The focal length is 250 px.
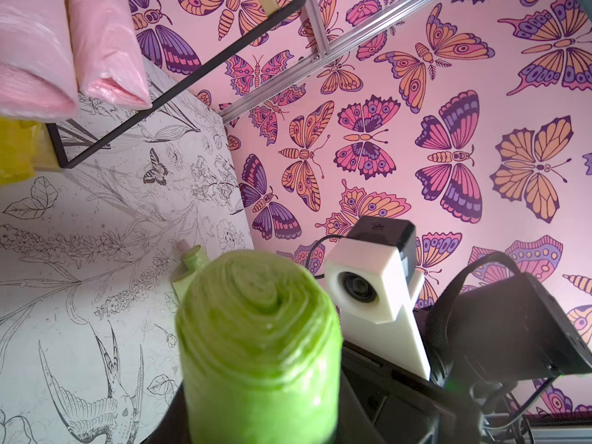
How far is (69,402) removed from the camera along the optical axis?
0.838 ft

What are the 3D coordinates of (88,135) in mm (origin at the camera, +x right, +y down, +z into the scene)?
(-342, -134, 369)

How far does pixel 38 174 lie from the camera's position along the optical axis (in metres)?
0.286

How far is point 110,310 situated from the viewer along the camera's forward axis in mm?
325

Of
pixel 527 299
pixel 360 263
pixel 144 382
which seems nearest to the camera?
pixel 360 263

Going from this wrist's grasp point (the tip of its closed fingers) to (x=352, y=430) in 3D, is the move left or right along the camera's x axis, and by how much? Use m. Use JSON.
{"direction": "right", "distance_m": 0.025}

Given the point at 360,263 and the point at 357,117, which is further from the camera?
the point at 357,117

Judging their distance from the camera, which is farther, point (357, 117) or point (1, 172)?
point (357, 117)

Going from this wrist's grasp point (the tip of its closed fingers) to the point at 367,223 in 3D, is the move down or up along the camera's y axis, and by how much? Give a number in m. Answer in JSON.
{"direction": "up", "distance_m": 0.048}

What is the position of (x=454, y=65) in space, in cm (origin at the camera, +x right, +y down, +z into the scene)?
(41.9, -39.3, 71.9)

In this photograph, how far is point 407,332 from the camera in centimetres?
13.9

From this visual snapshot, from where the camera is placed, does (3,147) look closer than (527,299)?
No

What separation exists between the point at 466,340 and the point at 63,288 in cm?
41.6

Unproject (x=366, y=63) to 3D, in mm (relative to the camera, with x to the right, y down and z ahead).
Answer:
(212, -456, 791)

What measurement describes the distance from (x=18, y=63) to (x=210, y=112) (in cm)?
76.1

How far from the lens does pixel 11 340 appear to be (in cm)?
22.3

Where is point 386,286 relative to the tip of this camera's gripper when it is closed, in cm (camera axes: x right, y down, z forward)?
(5.1, -2.2, 2.2)

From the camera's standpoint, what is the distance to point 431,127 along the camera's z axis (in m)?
0.728

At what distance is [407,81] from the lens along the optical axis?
0.753 metres

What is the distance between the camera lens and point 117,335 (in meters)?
0.325

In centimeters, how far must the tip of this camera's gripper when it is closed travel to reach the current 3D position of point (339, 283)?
5.4

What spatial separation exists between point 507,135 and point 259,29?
2.330 ft

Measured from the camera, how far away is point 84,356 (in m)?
0.281

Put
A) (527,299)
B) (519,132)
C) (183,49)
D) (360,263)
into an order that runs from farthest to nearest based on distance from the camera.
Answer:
(519,132) > (183,49) > (527,299) > (360,263)

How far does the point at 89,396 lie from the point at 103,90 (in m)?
0.325

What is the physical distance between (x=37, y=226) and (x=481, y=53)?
0.995 metres

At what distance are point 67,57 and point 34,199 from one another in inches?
9.01
